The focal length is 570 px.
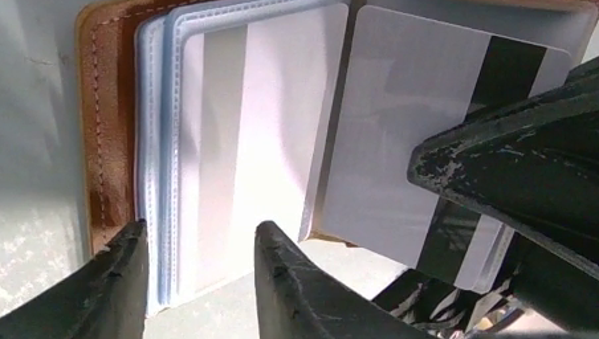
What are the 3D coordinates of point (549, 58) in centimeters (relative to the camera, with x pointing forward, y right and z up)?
(15.0, 6.0, 2.7)

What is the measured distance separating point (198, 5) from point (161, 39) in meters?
0.012

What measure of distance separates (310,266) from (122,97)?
0.058 m

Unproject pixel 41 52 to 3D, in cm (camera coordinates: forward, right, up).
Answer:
(11.5, -5.5, 2.5)

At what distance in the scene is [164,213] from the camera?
14.9cm

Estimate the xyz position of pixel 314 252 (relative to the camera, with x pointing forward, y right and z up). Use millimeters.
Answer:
(235, 5, -33)

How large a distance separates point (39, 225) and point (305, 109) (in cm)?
8.1

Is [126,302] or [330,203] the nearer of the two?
[126,302]

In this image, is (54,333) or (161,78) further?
(161,78)

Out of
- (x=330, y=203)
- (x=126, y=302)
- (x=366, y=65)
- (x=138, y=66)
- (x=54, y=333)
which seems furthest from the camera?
(x=330, y=203)

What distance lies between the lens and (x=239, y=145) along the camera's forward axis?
15.6cm

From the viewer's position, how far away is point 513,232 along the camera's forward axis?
0.594ft

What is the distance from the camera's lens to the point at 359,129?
18.0 centimetres

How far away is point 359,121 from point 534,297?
24.3 cm

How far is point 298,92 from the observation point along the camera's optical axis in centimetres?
16.3

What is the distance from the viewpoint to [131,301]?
9.8 centimetres

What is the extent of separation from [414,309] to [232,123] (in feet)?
0.706

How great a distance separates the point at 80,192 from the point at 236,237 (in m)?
0.053

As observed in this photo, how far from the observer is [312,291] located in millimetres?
99

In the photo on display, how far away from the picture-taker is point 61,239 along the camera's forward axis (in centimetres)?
14.2

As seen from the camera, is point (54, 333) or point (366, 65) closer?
point (54, 333)

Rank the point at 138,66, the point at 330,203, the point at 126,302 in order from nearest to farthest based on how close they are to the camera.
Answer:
the point at 126,302 < the point at 138,66 < the point at 330,203

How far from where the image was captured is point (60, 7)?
113mm
